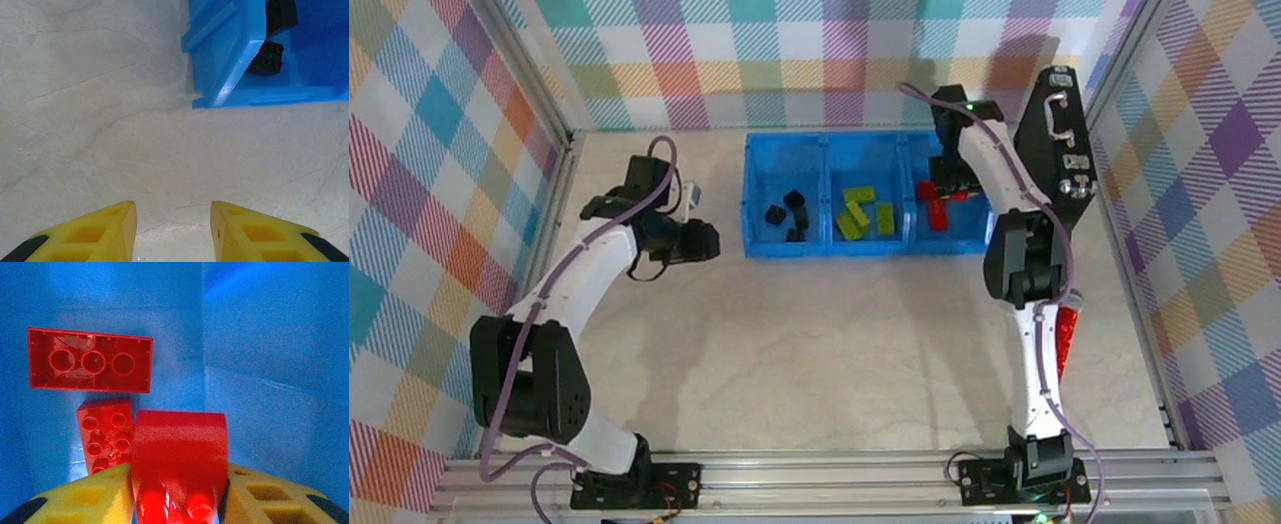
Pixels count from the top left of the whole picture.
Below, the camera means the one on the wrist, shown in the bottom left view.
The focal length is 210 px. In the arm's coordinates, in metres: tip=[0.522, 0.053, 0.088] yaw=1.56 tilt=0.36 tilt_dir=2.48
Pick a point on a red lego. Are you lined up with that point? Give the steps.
Red lego: at (180, 447)
Going straight down, the gripper lands at: (175, 474)
Offset right in the picture ≈ -0.001 m
Offset up in the picture ≈ 0.021 m
Picture right, in the arm's axes = (cos(yaw), sin(yaw)) = (cos(1.56), sin(1.56)) = (0.011, 1.000)
Picture up, in the arm's axes = (-sin(yaw), cos(yaw)) = (-1.000, 0.011)
Move = offset right * picture right + offset up * picture up = -0.001 * (0.011, 1.000) + 0.021 * (-1.000, 0.011) = (-0.021, -0.001) m
Goal = tip + move = (0.522, 0.053) + (-0.021, -0.001) = (0.501, 0.052) m
Length of the move = sqrt((-0.021)^2 + (-0.001)^2) = 0.021 m
Lined up (within 0.02 m)? 0.021 >= 0.02, so no
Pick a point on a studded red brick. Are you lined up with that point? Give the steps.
Studded red brick: at (103, 431)
Going straight down, the gripper lands at: (175, 474)
Offset right in the picture ≈ -0.034 m
Offset up in the picture ≈ 0.006 m
Picture right, in the arm's axes = (cos(yaw), sin(yaw)) = (cos(1.56), sin(1.56)) = (0.011, 1.000)
Picture up, in the arm's axes = (-sin(yaw), cos(yaw)) = (-1.000, 0.011)
Move = offset right * picture right + offset up * picture up = -0.034 * (0.011, 1.000) + 0.006 * (-1.000, 0.011) = (-0.006, -0.034) m
Goal = tip + move = (0.522, 0.053) + (-0.006, -0.034) = (0.516, 0.019) m
Length of the move = sqrt((-0.006)^2 + (-0.034)^2) = 0.035 m
Lined up (within 0.02 m)? 0.035 >= 0.02, so no
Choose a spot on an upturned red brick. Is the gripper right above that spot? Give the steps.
Upturned red brick: at (90, 360)
Going straight down, the gripper lands at: (175, 474)
Offset right in the picture ≈ -0.038 m
Offset up in the picture ≈ 0.050 m
Picture right, in the arm's axes = (cos(yaw), sin(yaw)) = (cos(1.56), sin(1.56)) = (0.011, 1.000)
Picture up, in the arm's axes = (-sin(yaw), cos(yaw)) = (-1.000, 0.011)
Move = offset right * picture right + offset up * picture up = -0.038 * (0.011, 1.000) + 0.050 * (-1.000, 0.011) = (-0.050, -0.037) m
Goal = tip + move = (0.522, 0.053) + (-0.050, -0.037) = (0.472, 0.016) m
Length of the move = sqrt((-0.050)^2 + (-0.037)^2) = 0.062 m
Lined up (within 0.02 m)? 0.062 >= 0.02, so no
